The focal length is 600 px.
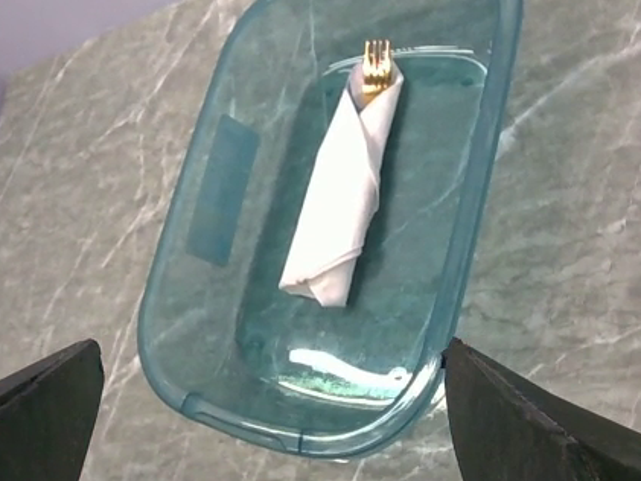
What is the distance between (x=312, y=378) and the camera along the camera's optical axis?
462 mm

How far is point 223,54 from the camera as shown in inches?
20.40

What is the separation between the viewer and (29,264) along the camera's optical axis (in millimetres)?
715

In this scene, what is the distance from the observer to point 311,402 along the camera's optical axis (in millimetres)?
455

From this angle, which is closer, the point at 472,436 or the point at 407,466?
the point at 472,436

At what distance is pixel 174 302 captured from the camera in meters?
0.480

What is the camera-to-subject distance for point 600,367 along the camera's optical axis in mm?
365

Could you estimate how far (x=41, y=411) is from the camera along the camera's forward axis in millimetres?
111

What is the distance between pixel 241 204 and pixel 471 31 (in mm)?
233

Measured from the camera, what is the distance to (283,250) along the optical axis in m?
0.520

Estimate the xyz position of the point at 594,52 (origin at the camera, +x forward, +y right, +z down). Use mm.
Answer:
(441, 194, -132)

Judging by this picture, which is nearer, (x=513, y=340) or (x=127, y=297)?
(x=513, y=340)

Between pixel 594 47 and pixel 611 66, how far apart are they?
0.81 inches

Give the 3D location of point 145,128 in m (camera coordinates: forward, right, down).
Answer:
(0.684, -0.201, -0.127)

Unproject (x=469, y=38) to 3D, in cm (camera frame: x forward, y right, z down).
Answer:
(49.1, 11.7, -15.9)

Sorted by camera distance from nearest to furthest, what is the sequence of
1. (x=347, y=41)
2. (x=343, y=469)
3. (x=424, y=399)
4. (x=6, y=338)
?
(x=424, y=399) → (x=343, y=469) → (x=347, y=41) → (x=6, y=338)

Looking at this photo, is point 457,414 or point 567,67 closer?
point 457,414

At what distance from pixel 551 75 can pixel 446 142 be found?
0.284ft

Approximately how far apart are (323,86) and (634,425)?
1.237ft

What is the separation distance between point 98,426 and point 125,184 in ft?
0.874

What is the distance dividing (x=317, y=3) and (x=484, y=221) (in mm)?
236

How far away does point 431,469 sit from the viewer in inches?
15.45

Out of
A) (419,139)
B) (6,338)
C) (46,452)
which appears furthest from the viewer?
(6,338)
